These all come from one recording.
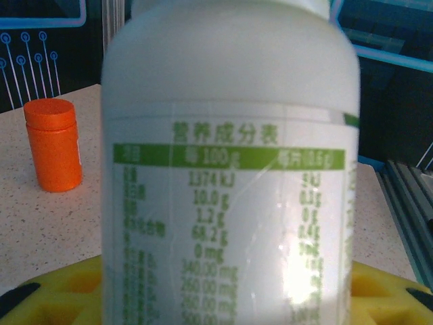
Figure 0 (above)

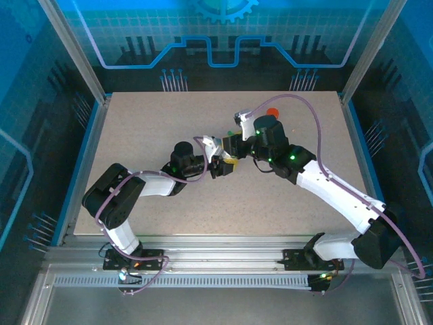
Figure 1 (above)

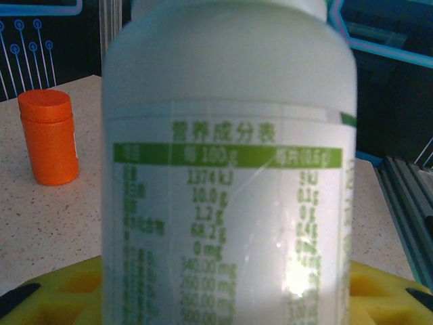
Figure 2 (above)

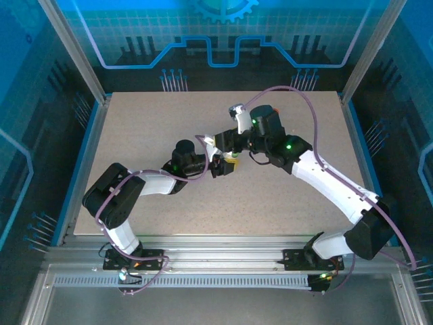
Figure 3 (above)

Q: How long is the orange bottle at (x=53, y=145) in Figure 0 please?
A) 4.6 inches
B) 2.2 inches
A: A
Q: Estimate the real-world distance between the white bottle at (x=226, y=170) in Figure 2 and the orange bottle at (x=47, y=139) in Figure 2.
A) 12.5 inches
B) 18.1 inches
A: A
